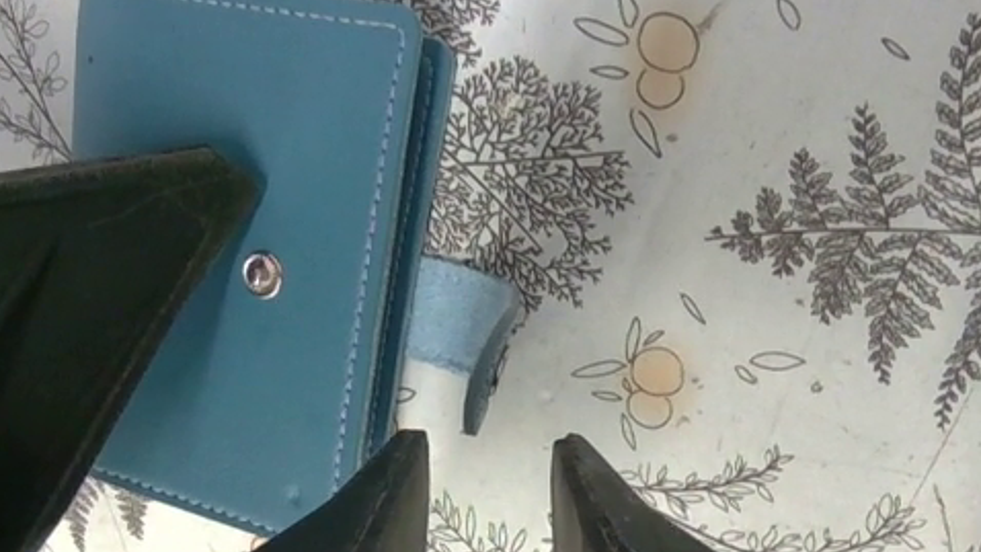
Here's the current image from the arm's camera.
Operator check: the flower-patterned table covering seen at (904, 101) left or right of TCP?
Right
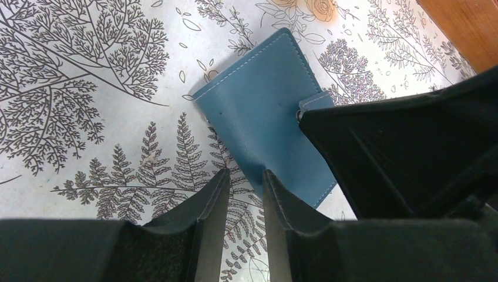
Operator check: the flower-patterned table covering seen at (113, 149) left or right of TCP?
Left
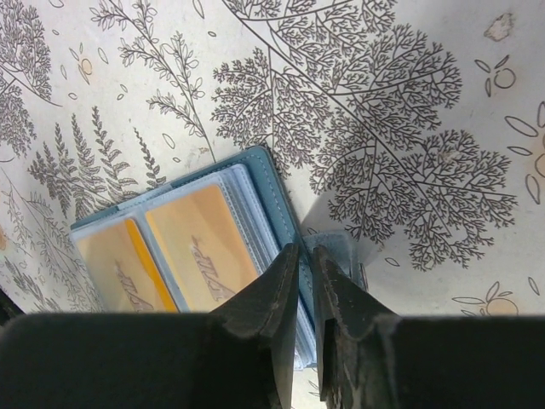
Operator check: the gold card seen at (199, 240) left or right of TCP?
Left
